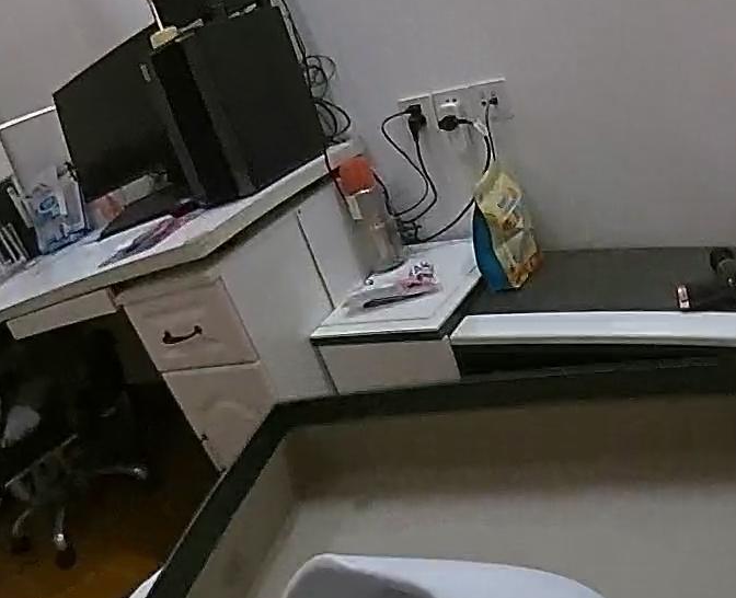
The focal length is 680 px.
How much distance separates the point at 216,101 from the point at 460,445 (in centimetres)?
108.4

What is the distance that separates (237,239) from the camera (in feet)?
4.095

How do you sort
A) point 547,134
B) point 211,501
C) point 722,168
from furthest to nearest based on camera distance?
1. point 547,134
2. point 722,168
3. point 211,501

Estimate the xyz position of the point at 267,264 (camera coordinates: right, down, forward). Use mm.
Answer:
(-187, -70, 1267)

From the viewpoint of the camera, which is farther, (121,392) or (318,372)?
(121,392)

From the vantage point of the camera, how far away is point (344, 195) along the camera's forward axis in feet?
4.739

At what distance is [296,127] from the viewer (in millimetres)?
1414

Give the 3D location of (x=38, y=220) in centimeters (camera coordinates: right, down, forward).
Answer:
(-115.6, -34.5, 219.5)

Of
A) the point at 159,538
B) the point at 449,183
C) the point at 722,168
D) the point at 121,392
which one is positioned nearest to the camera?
the point at 722,168

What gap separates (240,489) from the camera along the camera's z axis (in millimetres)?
342

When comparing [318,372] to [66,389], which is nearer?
[318,372]

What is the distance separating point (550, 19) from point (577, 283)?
522 mm

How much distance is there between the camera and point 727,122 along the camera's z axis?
1100 millimetres

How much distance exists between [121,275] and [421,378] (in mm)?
623

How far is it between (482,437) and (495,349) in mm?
826

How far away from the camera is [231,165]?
1298mm

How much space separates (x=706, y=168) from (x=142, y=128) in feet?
4.147

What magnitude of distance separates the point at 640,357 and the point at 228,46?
96.3 centimetres

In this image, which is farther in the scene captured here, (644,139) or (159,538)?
(159,538)

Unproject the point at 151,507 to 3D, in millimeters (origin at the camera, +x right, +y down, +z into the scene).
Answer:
(-638, 558, 1820)

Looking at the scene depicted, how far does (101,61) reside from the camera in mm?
1567

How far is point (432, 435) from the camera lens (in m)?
0.350

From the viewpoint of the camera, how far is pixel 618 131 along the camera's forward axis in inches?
48.22
